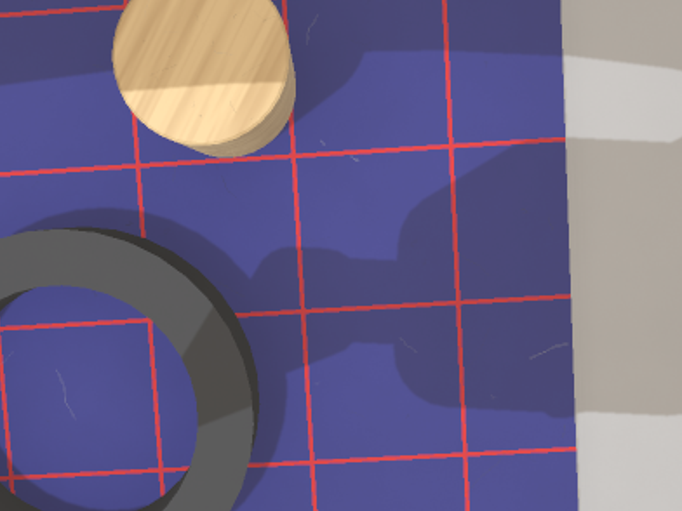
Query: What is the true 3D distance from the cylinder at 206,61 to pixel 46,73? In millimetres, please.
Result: Roughly 79 millimetres in a straight line.
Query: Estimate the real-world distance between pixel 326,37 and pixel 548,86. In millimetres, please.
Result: 67 millimetres
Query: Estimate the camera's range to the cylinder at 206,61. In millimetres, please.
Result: I'd say 200 millimetres.
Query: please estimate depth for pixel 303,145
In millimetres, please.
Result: I'd say 258 millimetres.
